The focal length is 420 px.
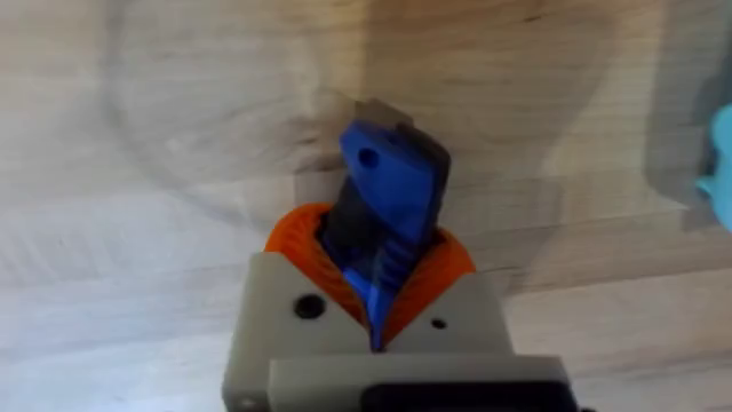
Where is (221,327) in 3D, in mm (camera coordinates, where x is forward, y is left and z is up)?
(238, 85, -73)

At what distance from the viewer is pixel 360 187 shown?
0.177m

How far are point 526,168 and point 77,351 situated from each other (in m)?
0.266

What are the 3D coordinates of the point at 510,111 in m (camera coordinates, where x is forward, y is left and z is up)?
(0.189, -0.063, 0.040)

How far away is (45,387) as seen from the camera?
0.249 m

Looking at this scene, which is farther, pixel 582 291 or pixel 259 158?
pixel 582 291

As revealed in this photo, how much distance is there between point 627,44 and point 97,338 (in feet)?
1.000

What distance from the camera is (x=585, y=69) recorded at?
18.2 cm

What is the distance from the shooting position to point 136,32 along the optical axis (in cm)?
16.2

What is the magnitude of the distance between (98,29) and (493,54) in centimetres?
15.7

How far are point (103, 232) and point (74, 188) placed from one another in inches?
0.99

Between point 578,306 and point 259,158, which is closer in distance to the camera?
point 259,158

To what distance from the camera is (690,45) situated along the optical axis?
180mm

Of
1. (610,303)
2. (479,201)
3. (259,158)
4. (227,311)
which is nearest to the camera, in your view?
(259,158)

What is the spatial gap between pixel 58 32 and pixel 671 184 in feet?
0.936

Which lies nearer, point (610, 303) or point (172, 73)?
point (172, 73)

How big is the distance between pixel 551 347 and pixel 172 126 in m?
0.254

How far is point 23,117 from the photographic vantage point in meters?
0.174

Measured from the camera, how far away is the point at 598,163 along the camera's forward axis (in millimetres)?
206

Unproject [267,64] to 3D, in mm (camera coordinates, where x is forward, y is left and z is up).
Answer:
(171, 42, 55)

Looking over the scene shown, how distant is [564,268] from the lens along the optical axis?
0.237m

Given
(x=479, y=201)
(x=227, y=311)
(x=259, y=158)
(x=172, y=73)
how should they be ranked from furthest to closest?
(x=227, y=311) → (x=479, y=201) → (x=259, y=158) → (x=172, y=73)

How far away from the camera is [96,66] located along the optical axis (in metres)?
0.167
